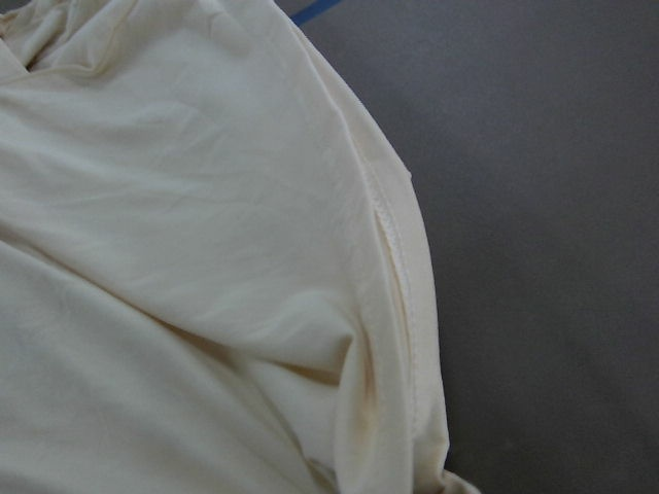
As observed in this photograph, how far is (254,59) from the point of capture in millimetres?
280

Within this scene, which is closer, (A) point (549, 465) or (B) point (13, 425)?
(A) point (549, 465)

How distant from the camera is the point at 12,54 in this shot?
0.359m

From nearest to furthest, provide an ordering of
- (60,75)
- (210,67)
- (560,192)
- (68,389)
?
(560,192) < (68,389) < (210,67) < (60,75)

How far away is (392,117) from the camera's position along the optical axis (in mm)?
248

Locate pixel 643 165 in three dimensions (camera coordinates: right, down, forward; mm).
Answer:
(135, -35, 206)

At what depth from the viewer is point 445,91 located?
0.244 meters

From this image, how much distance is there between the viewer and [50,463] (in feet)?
0.772

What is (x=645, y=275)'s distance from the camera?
7.57 inches

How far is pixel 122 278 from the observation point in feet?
0.859

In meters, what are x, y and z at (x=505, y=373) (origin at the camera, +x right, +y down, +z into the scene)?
(0.071, 0.052, 0.195)

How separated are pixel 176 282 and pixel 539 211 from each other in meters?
0.183

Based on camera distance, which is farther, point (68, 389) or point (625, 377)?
point (68, 389)

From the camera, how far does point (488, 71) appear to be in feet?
0.790

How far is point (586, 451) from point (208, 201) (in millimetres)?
209

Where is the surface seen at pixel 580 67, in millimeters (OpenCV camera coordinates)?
(119, -85, 227)

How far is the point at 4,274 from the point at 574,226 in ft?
0.997

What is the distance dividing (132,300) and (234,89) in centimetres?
13.3

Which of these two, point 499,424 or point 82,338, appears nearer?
point 499,424

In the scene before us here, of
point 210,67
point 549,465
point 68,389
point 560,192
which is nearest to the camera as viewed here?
point 549,465

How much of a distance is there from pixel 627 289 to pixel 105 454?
247 millimetres

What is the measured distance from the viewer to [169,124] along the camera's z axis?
0.284m

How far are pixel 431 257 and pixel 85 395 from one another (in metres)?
0.189
